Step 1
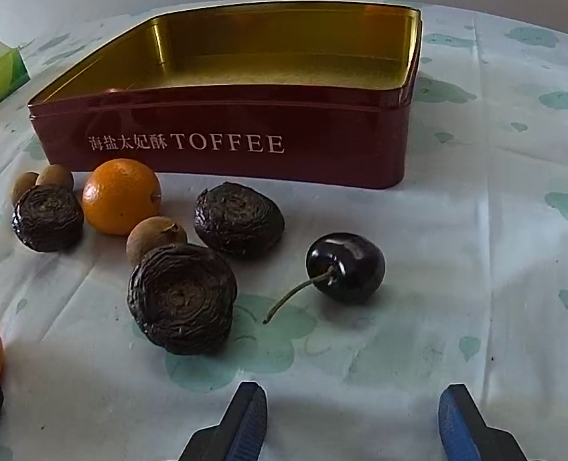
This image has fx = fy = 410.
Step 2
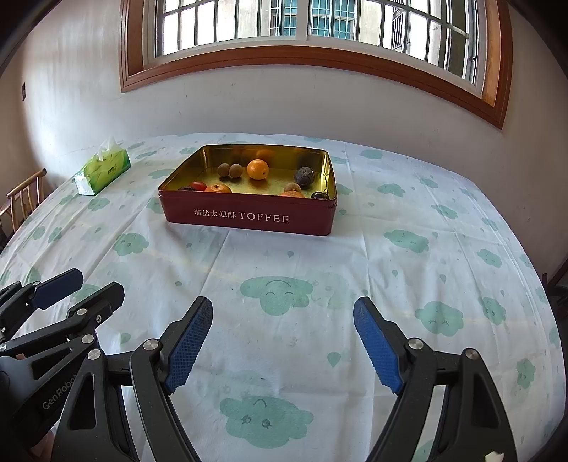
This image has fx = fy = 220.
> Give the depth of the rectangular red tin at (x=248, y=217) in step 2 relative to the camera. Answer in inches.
Looking through the camera, the rectangular red tin at (x=248, y=217) in step 2 is about 10.4 inches away.
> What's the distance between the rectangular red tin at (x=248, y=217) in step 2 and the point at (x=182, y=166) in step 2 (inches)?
The rectangular red tin at (x=248, y=217) in step 2 and the point at (x=182, y=166) in step 2 are 6.3 inches apart.
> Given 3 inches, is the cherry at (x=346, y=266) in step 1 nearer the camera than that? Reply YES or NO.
NO.
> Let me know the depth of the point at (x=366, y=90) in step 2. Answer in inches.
The range from the camera to the point at (x=366, y=90) in step 2 is 20.4 inches.
